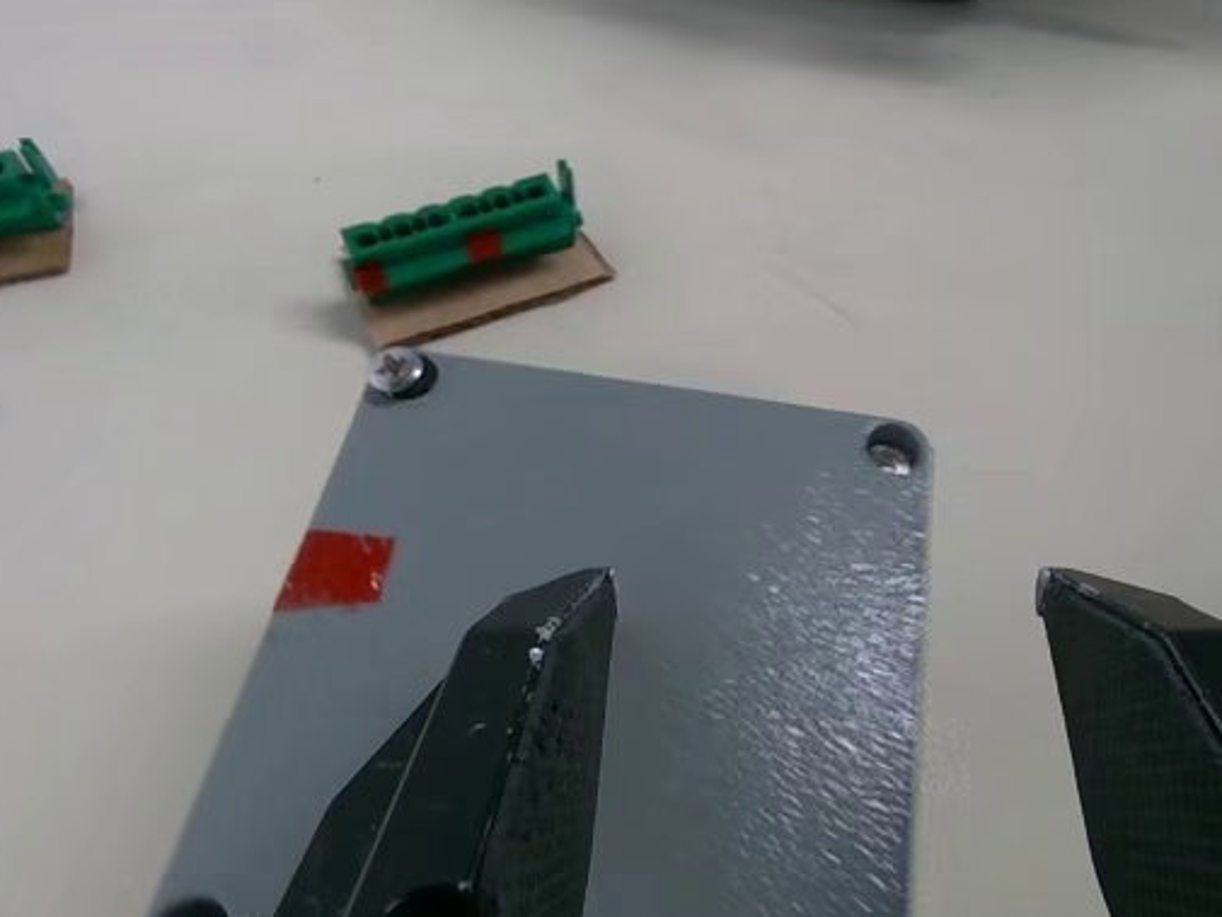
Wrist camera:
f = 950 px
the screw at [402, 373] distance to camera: 5 in.
